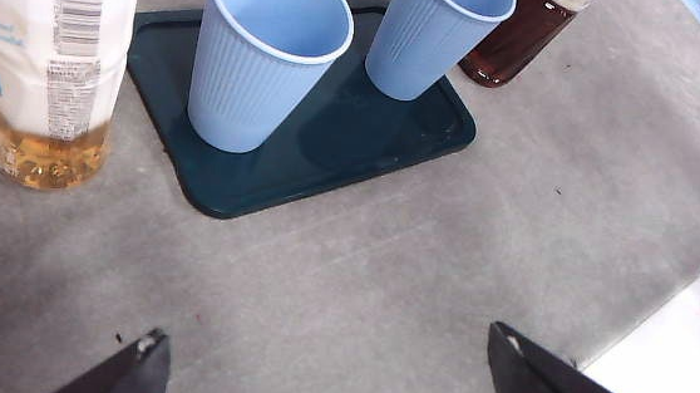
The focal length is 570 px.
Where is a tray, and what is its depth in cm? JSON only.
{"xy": [348, 134], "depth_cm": 43.6}
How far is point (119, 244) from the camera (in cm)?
32.5
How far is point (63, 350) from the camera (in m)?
0.287
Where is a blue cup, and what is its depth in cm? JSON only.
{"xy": [437, 6], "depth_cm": 38.9}
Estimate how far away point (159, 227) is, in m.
0.340
